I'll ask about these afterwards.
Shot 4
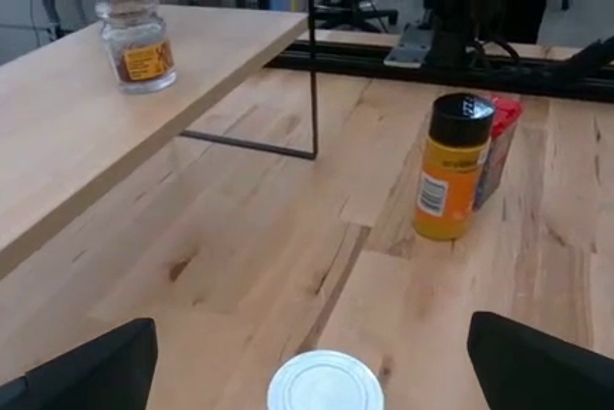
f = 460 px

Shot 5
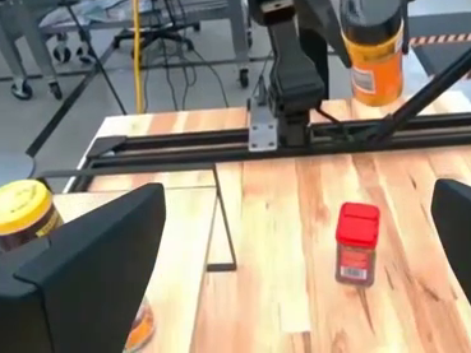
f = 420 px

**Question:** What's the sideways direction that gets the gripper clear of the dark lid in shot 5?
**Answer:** left

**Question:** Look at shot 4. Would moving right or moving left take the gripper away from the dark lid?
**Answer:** left

